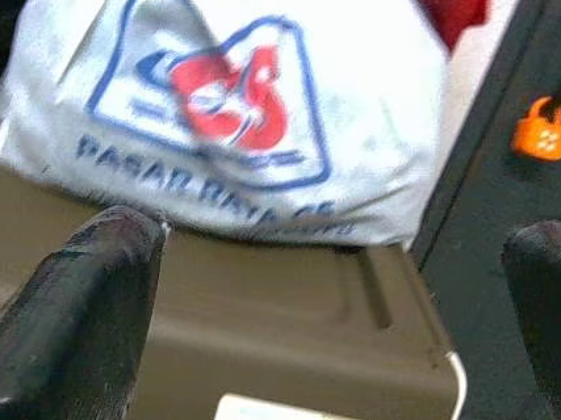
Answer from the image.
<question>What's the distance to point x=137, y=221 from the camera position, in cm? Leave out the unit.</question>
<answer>9.6</answer>
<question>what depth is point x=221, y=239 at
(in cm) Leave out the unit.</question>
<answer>37.1</answer>
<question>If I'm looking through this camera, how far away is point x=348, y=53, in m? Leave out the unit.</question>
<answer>0.357</answer>
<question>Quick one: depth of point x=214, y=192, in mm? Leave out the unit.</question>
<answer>350</answer>
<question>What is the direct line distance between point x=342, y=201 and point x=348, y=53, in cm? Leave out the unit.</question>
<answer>9.9</answer>
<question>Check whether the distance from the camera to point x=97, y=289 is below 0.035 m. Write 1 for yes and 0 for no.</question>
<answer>0</answer>
